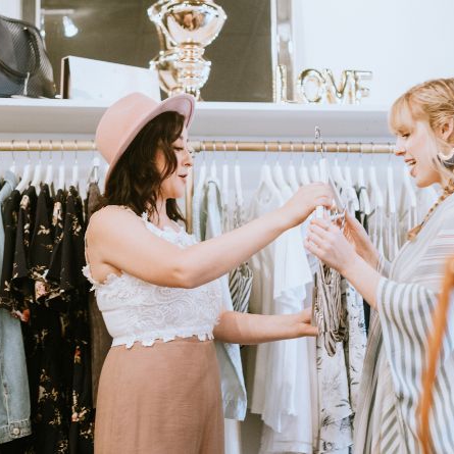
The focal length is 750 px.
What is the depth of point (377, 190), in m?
2.693
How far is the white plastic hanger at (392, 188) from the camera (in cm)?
269.5
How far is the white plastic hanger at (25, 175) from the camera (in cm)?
265.8
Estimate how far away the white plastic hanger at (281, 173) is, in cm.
271.1
